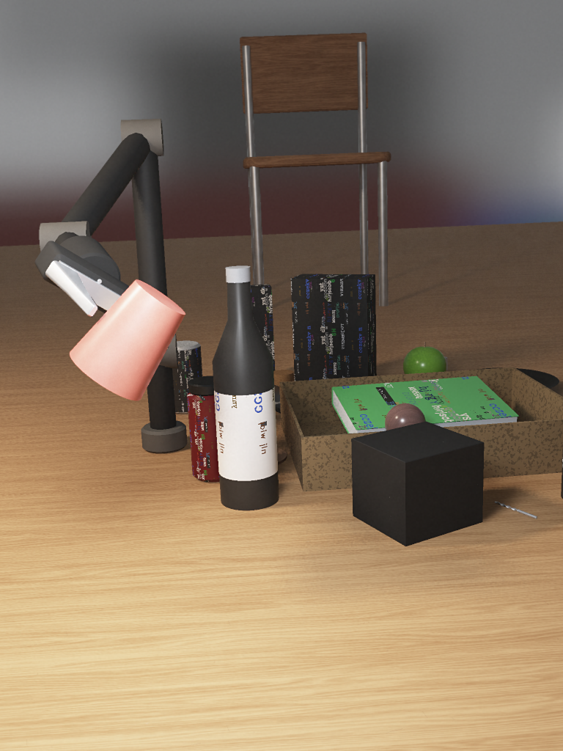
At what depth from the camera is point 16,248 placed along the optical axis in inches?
213.64

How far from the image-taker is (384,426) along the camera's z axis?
1159mm

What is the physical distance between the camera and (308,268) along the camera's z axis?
359.3cm

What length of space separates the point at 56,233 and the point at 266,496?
424mm

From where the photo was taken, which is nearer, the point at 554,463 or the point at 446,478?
the point at 446,478

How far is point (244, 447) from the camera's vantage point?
101.0 cm

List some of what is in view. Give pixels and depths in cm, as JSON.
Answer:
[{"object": "bottle", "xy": [245, 404], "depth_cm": 99.7}, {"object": "book", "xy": [426, 394], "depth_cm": 126.4}]

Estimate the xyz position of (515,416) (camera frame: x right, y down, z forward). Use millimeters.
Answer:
(339, 60, 1185)

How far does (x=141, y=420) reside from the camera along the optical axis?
1.434m

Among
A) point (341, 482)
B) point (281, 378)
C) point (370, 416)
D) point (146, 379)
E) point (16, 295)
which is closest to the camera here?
point (146, 379)

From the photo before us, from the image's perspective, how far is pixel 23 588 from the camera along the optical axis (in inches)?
33.67

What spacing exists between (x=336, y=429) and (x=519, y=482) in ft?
1.107

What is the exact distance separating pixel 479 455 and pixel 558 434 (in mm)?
214

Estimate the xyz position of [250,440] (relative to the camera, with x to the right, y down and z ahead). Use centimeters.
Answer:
(-3.8, 8.0, 100.8)

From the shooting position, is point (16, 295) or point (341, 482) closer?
point (341, 482)

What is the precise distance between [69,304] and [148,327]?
84.00 inches

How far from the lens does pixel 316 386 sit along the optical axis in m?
1.360

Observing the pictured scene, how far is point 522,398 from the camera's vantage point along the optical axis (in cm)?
135.0
